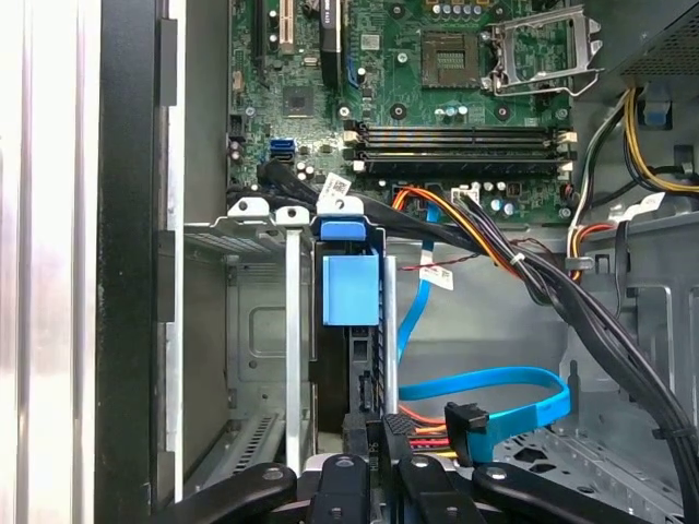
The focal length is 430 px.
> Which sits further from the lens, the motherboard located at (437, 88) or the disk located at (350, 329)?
the motherboard
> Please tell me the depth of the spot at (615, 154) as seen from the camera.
roughly 31.8 centimeters
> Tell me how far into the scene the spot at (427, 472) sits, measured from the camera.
roughly 10.6 centimeters
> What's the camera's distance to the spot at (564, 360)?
roughly 26.3 centimeters
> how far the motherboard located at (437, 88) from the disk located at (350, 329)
roughly 21.9 centimeters
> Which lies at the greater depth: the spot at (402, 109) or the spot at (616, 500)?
the spot at (402, 109)
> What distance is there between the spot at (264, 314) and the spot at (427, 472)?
roughly 22.4 centimeters
